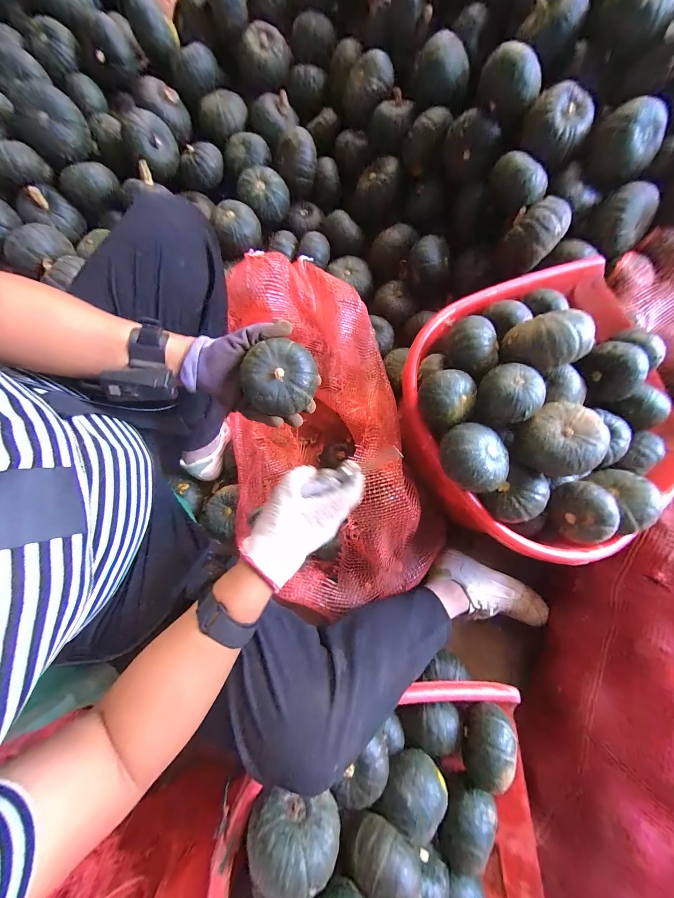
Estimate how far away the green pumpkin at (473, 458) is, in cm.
42.8
